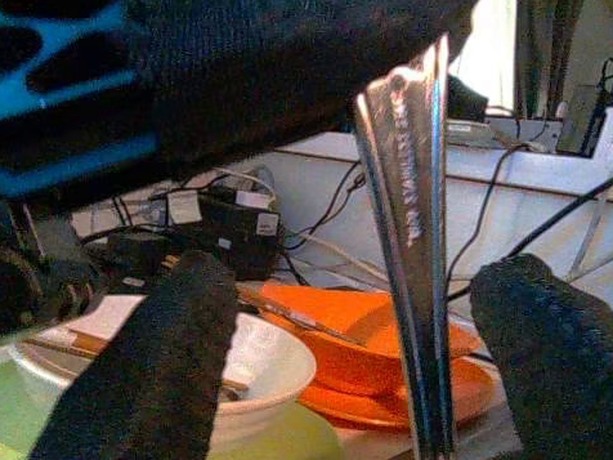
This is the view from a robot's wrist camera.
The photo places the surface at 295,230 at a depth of 79.1 centimeters.
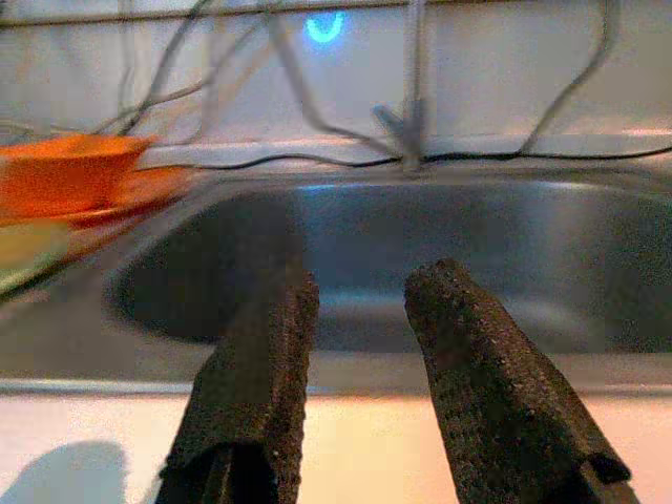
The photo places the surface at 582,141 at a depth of 54.8 centimeters.
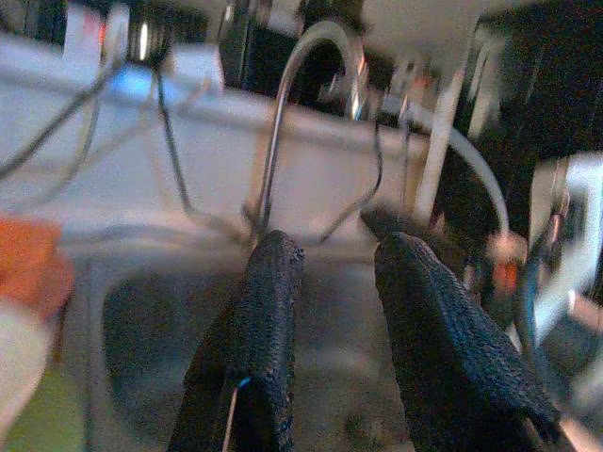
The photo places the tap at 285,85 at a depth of 51.8 centimeters.
